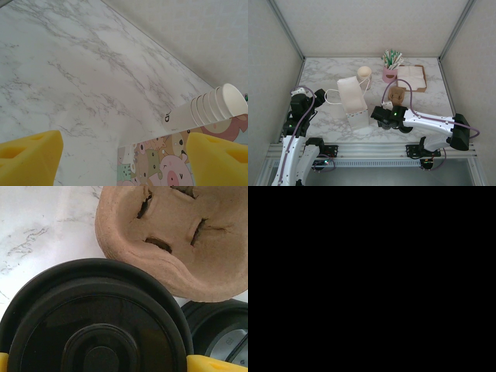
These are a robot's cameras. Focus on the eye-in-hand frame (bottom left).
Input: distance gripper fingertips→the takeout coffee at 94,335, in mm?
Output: 17 mm
